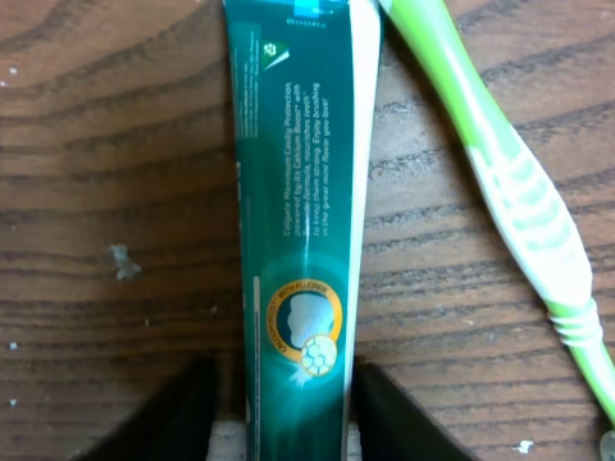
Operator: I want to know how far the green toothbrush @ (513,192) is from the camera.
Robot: Seen from the camera, the green toothbrush @ (513,192) lies at a depth of 8.5 centimeters.
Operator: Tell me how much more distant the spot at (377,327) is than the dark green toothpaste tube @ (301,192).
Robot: Subtracting the depth of the dark green toothpaste tube @ (301,192) from that of the spot at (377,327) gives 2.2 centimeters.
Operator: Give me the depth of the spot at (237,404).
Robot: The estimated depth of the spot at (237,404) from the camera is 9.8 centimeters.
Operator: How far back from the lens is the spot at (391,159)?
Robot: The depth of the spot at (391,159) is 9.4 centimeters.
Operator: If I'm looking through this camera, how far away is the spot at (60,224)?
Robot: In this image, the depth of the spot at (60,224) is roughly 9.2 centimeters.
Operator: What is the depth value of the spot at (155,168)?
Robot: From where the picture was taken, the spot at (155,168) is about 9.2 centimeters away.
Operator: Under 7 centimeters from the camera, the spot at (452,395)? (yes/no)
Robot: no
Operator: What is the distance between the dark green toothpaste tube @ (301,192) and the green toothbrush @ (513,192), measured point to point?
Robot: Straight-line distance, the dark green toothpaste tube @ (301,192) to the green toothbrush @ (513,192): 4.3 centimeters.
